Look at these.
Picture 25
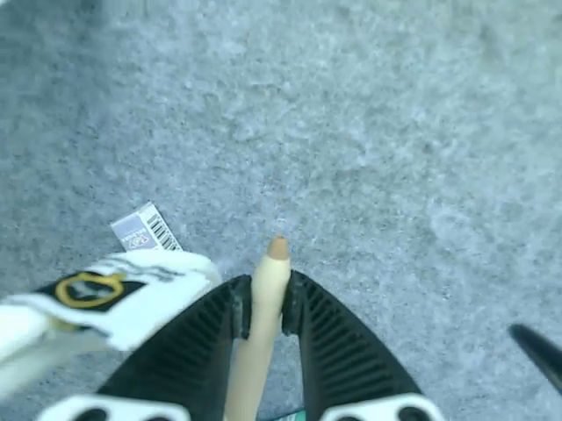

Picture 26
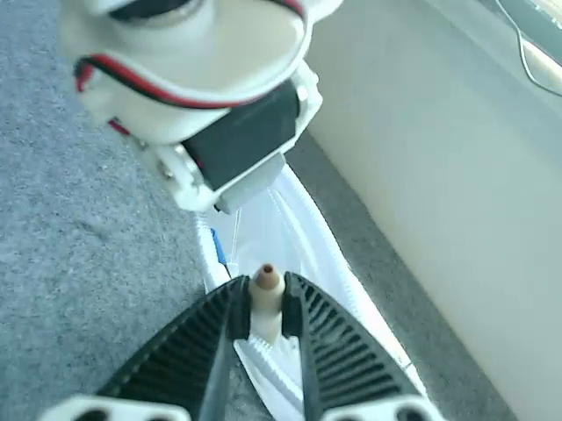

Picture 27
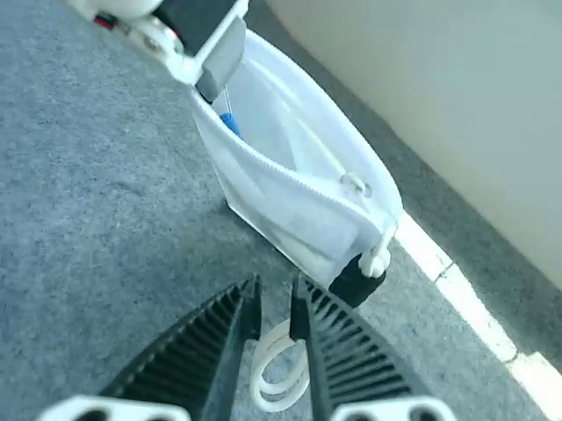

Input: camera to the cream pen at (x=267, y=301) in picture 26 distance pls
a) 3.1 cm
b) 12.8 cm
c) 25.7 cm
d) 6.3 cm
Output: b) 12.8 cm
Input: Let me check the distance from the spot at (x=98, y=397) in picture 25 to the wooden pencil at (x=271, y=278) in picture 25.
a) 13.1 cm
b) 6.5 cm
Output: b) 6.5 cm
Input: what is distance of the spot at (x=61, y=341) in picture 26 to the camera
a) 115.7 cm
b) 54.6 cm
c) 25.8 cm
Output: c) 25.8 cm
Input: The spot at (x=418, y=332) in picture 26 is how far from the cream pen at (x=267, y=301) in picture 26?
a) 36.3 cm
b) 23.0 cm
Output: a) 36.3 cm
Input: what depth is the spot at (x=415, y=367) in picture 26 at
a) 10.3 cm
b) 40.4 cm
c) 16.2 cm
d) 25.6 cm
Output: b) 40.4 cm
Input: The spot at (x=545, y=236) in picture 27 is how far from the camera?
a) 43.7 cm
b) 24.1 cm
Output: a) 43.7 cm
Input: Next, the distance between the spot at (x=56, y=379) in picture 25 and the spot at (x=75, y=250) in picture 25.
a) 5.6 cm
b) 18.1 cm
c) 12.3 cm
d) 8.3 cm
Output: d) 8.3 cm
